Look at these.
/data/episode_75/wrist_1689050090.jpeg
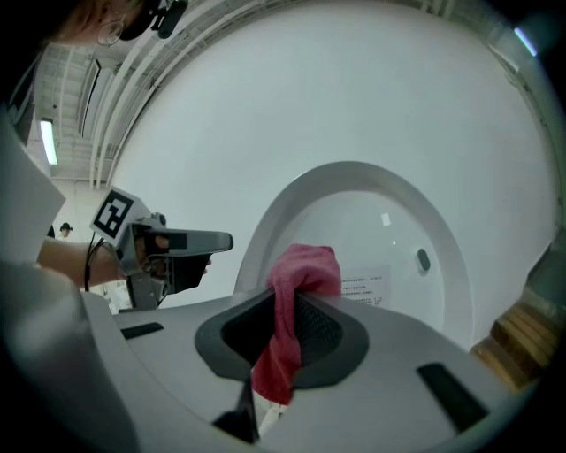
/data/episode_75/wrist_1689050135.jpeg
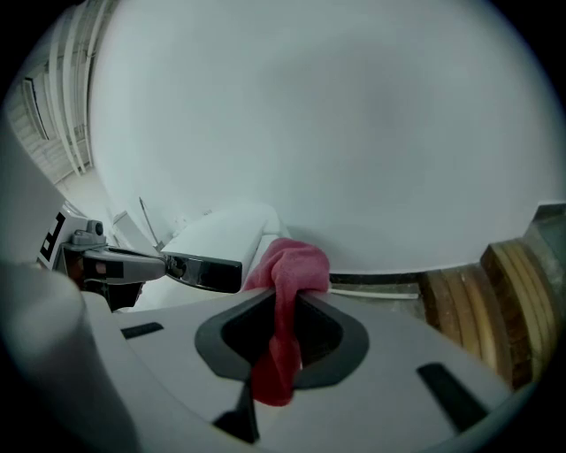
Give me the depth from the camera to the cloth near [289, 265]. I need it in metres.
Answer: about 0.104 m
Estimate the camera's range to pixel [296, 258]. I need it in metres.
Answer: about 0.111 m
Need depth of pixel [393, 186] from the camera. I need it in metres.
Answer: about 0.272 m
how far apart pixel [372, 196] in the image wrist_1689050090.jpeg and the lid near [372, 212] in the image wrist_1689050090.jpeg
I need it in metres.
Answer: about 0.028 m
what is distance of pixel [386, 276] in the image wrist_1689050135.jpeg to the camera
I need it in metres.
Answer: about 0.447 m
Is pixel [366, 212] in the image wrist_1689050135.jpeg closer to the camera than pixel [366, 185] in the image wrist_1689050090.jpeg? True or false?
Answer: false
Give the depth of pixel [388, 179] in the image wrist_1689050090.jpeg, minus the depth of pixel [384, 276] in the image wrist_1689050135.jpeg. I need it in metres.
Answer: -0.276 m
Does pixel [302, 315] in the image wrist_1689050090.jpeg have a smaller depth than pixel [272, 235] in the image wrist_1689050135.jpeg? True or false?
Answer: true
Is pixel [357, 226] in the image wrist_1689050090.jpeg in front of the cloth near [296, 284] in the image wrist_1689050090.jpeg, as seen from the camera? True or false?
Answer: false
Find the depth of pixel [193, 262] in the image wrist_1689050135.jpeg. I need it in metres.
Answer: about 0.183 m
